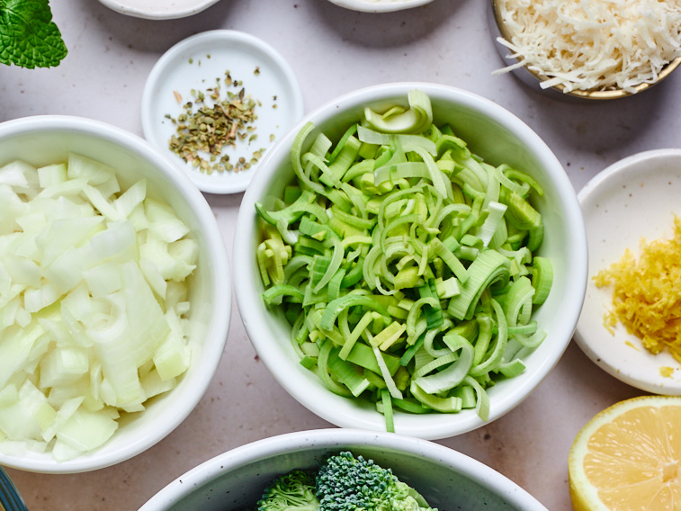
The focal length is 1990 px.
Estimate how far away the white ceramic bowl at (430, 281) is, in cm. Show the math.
Opposite edges: (233, 261), (586, 261)
Physical size ≈ 11.8 cm
Size in pixels = 586 − 233 = 353 px
Depth = focal length × physical size ÷ size in pixels = 1990 × 11.8 ÷ 353 = 66.5 cm
